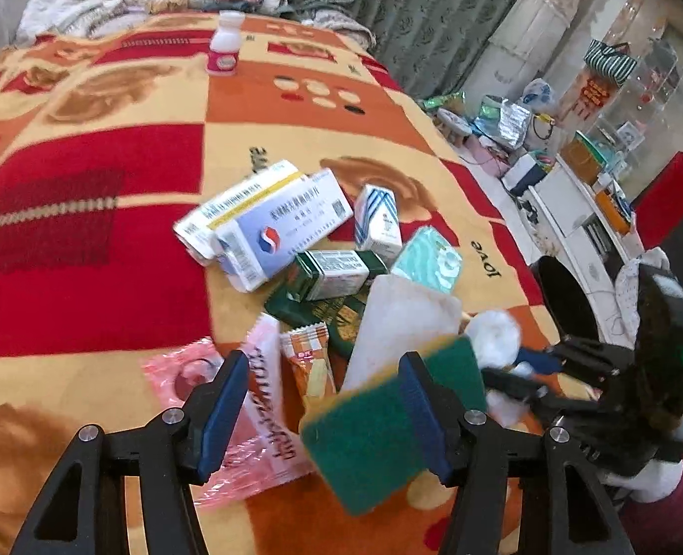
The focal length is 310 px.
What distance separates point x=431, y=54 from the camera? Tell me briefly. Point x=431, y=54 appears at a camera distance of 70.7 in.
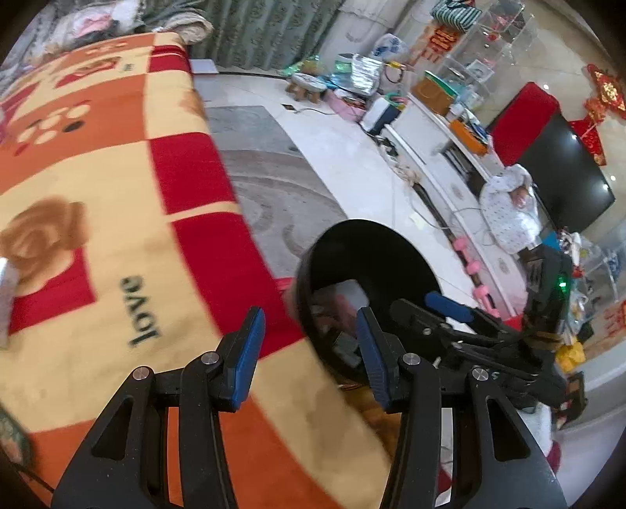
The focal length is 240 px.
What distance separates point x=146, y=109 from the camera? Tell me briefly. Point x=146, y=109 appears at a camera distance of 9.2 in.
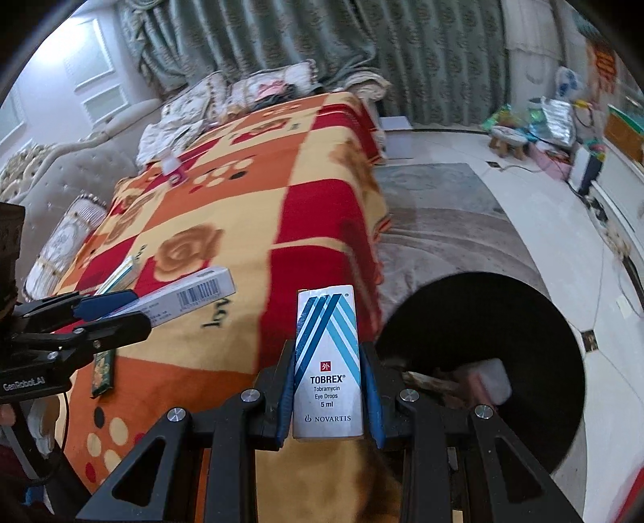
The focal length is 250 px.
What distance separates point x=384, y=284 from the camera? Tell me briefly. Point x=384, y=284 appears at a camera distance of 31.0 in.
